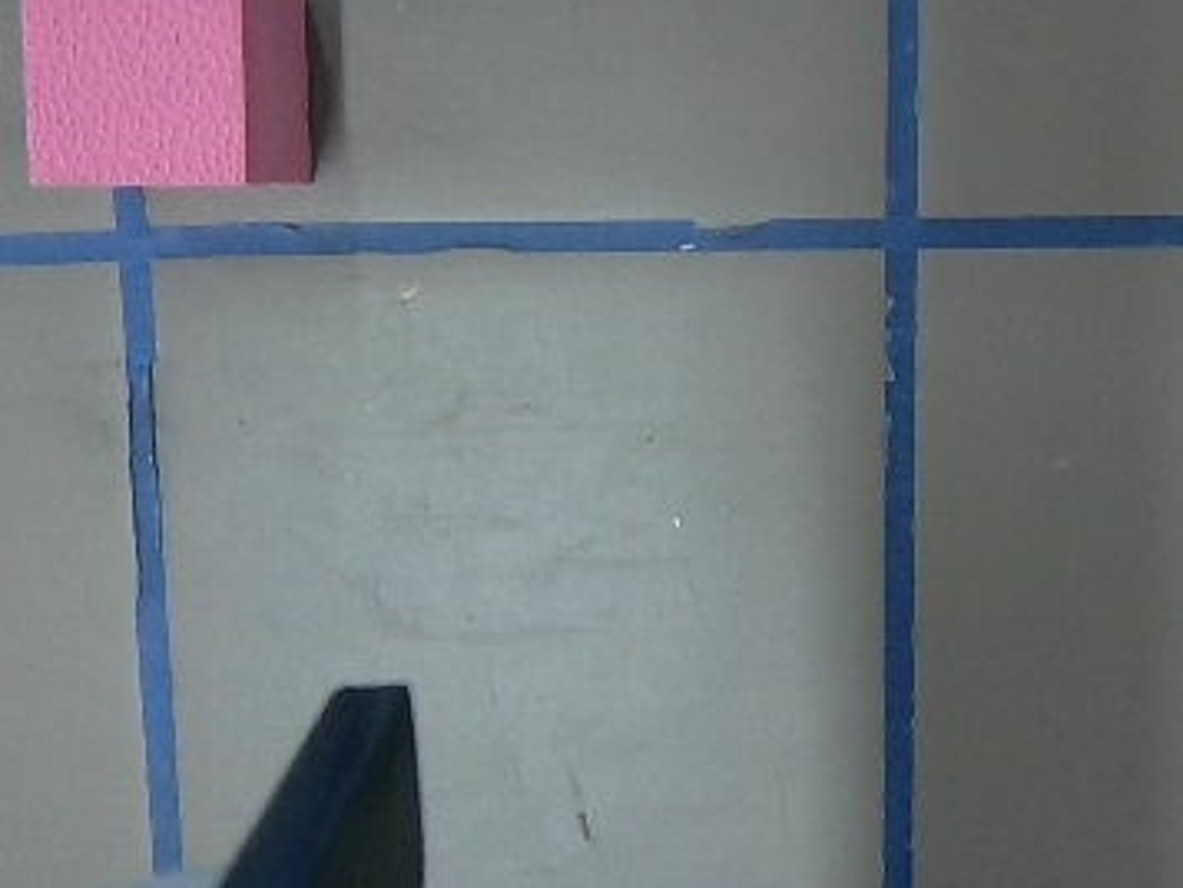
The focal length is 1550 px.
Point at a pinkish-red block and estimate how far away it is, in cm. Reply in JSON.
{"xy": [164, 74], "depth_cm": 42.0}
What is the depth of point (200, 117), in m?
0.421
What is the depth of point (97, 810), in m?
0.510
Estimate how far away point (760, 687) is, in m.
0.502
